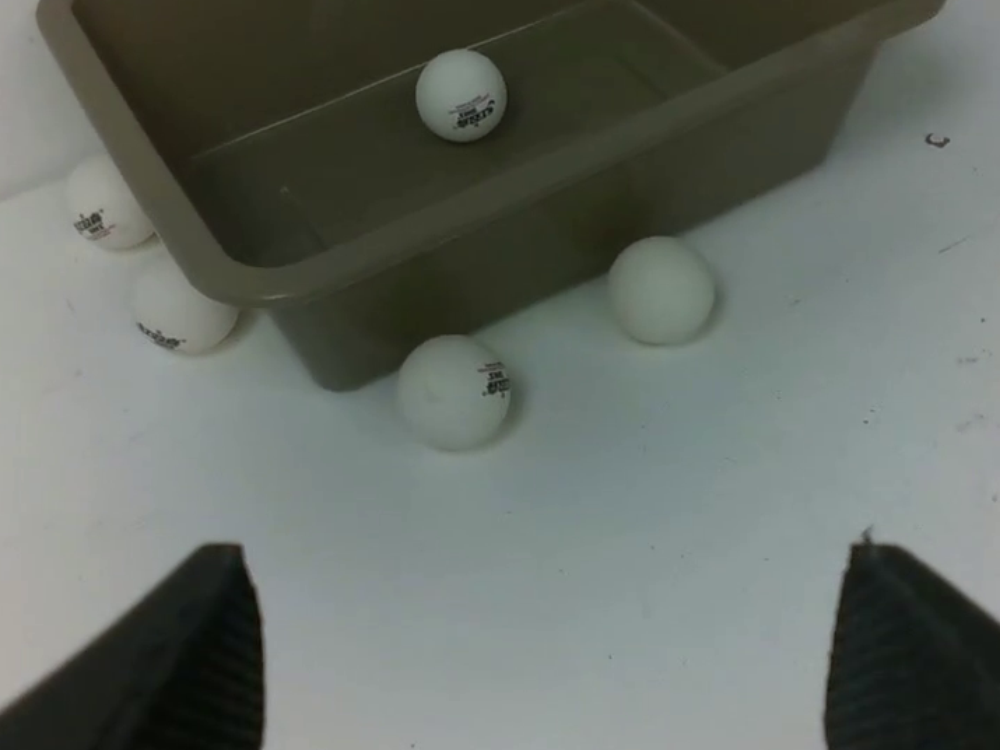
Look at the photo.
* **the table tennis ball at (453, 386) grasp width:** 0.040m
